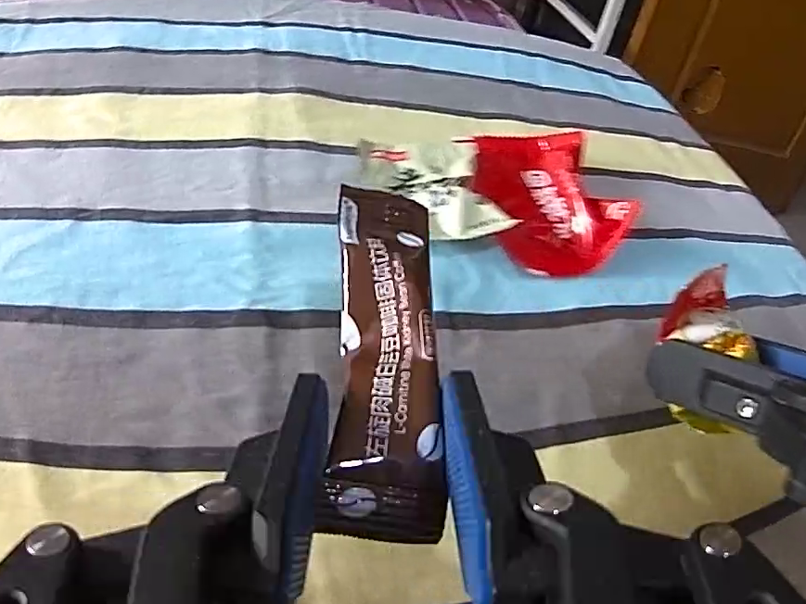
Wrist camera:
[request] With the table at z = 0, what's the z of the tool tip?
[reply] 0.039m
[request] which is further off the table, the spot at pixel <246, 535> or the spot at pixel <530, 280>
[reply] The spot at pixel <246, 535>
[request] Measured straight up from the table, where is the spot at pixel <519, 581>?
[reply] 0.074m
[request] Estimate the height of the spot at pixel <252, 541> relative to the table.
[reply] 0.066m
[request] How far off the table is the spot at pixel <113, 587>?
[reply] 0.064m
